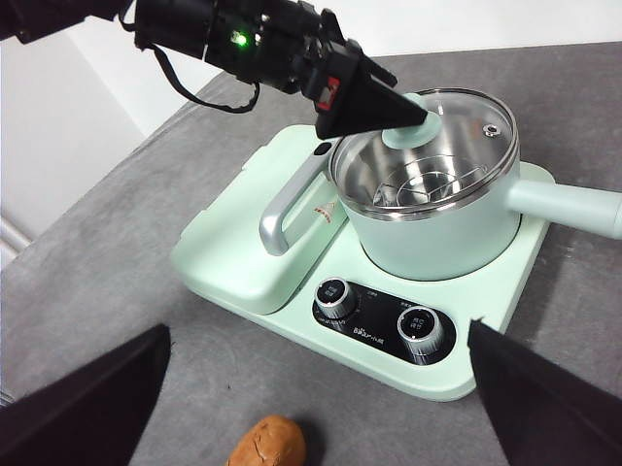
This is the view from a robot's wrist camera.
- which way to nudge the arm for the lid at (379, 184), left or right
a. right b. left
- a. right
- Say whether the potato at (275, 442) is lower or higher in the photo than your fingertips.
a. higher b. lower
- b. lower
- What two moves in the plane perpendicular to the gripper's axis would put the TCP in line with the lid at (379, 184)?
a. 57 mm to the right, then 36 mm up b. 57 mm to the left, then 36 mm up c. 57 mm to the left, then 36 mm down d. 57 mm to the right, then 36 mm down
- d. 57 mm to the right, then 36 mm down
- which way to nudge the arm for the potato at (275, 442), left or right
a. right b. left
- b. left
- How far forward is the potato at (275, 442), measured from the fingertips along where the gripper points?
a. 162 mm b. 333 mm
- a. 162 mm
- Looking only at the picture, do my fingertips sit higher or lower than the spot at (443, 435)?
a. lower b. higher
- b. higher
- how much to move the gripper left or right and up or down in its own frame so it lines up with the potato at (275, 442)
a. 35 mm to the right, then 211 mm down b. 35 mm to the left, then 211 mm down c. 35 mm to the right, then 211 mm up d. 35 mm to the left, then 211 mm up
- b. 35 mm to the left, then 211 mm down
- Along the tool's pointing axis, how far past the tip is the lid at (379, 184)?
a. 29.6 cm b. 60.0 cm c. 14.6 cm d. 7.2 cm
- a. 29.6 cm
